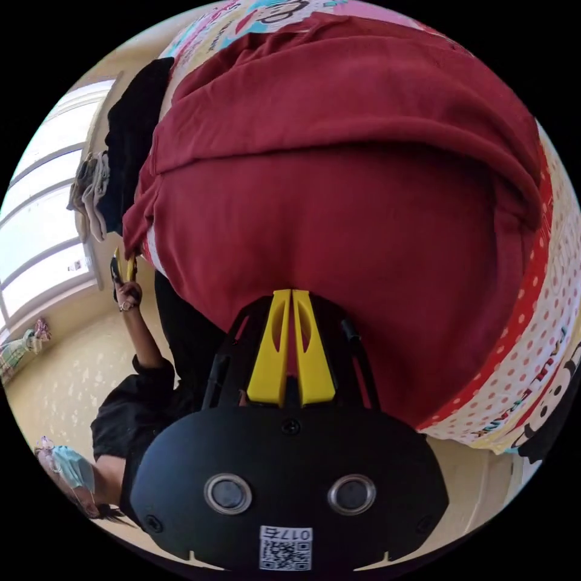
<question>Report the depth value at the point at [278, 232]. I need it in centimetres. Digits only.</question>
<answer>11.0</answer>
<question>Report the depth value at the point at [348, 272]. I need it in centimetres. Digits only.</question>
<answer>9.3</answer>
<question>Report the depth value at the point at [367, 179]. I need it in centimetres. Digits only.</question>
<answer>6.9</answer>
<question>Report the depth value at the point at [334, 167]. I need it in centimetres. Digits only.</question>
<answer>7.6</answer>
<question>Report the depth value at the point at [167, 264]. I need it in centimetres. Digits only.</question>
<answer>21.4</answer>
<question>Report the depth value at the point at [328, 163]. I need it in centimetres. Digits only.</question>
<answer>7.6</answer>
